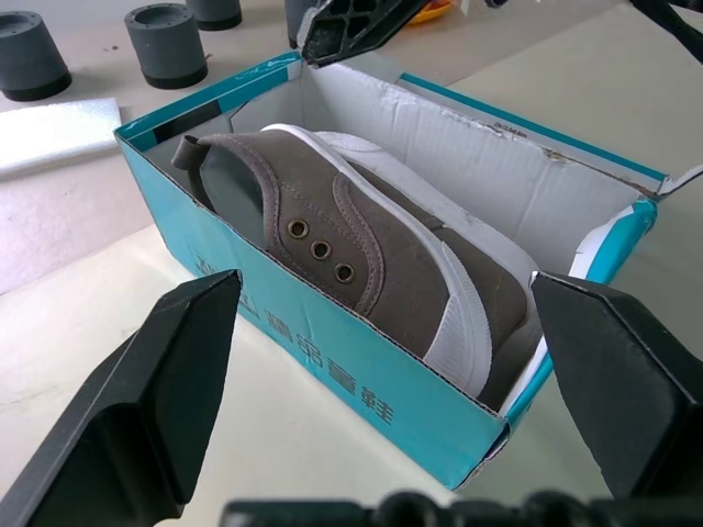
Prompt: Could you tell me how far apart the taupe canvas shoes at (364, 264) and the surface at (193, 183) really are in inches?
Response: 2.9 in

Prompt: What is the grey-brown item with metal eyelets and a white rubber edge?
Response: A shoe

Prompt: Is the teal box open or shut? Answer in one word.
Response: Open

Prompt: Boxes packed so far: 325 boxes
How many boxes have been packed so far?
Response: 325 boxes

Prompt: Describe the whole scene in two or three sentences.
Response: An open teal cardboard box holding a pair of grey-brown shoes with white soles sits on a pale surface. Black gripper jaws reach in from the left and right edges of the view. Several dark grey cylinders and a flat white piece stand or lie in the background at the upper left.

